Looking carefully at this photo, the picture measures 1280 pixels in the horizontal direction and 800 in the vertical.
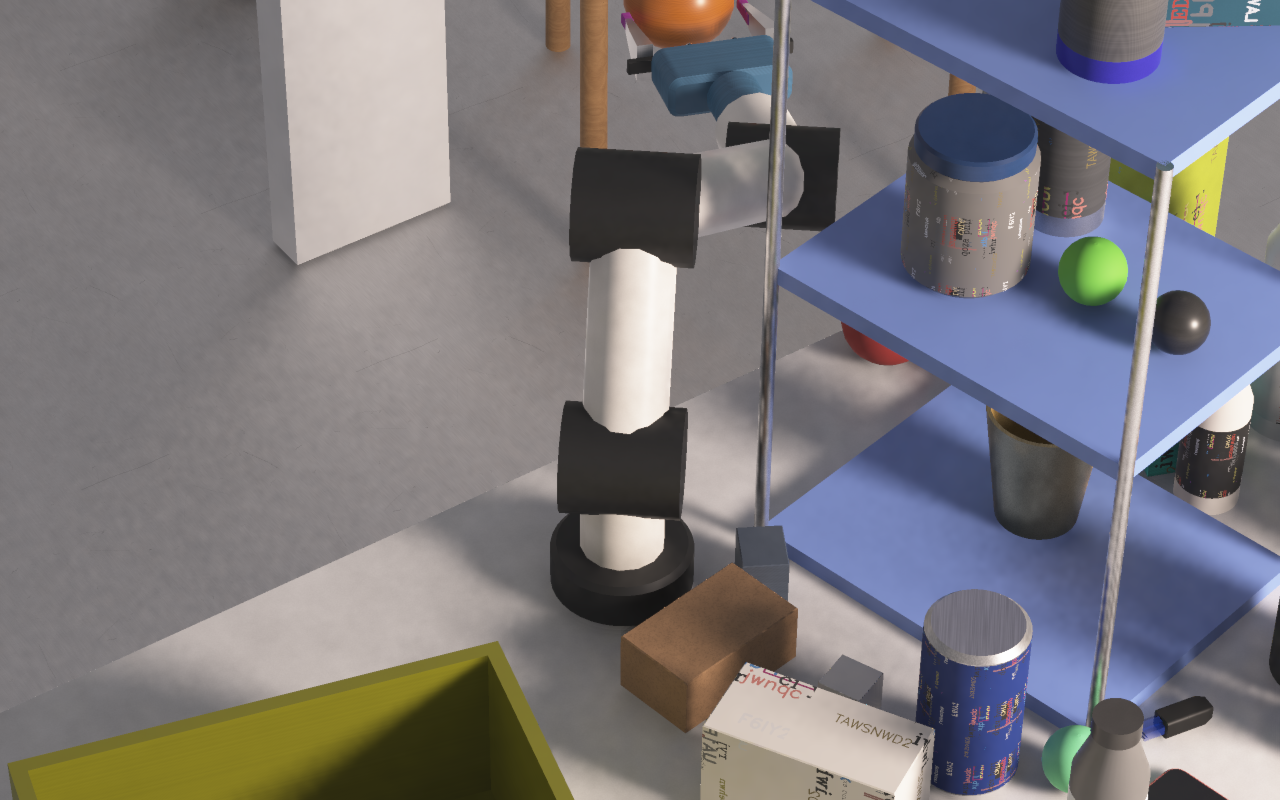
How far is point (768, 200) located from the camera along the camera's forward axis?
2.282 m

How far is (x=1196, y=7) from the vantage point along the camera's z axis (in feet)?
6.961

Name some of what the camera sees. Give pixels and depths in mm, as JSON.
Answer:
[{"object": "can", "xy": [974, 689], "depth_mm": 2232}, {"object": "bottle", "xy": [1111, 755], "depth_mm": 2151}]

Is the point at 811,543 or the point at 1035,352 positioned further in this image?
the point at 811,543

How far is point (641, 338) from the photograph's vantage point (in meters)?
2.333

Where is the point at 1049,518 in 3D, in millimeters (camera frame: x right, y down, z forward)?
(270, 78, 2442)

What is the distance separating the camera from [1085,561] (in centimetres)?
244.2

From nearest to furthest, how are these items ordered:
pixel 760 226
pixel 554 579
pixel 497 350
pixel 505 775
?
pixel 505 775
pixel 554 579
pixel 760 226
pixel 497 350

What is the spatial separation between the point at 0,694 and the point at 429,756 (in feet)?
4.011

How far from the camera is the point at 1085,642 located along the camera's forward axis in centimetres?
238.4

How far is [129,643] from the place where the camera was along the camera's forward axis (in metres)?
3.441

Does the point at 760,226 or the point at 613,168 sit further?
the point at 760,226

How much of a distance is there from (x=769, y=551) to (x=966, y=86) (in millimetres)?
1453

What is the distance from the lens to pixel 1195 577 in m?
2.431

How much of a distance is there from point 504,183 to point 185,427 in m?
0.503

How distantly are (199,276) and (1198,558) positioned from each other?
164.8cm

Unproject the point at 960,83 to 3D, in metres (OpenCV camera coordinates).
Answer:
(0.327, -0.323, 3.778)

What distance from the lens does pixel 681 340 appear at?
378.0cm
